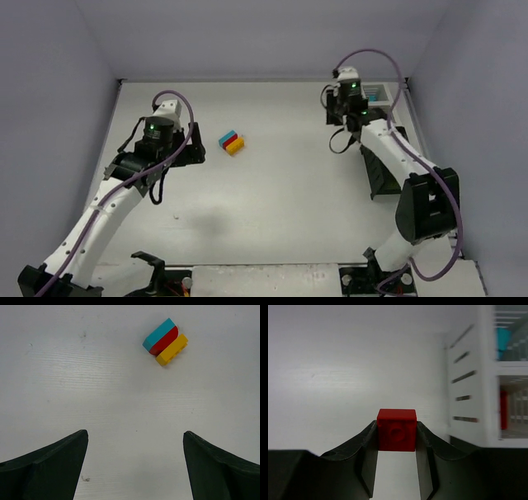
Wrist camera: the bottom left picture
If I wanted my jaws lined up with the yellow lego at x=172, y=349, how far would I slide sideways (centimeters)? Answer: I'd say 6.5 cm right.
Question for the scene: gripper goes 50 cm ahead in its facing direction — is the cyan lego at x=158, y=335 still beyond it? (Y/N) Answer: N
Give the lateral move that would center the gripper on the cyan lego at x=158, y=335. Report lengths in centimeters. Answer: Something like 3.8 cm right.
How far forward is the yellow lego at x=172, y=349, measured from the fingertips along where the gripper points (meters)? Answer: That'd be 0.219 m.
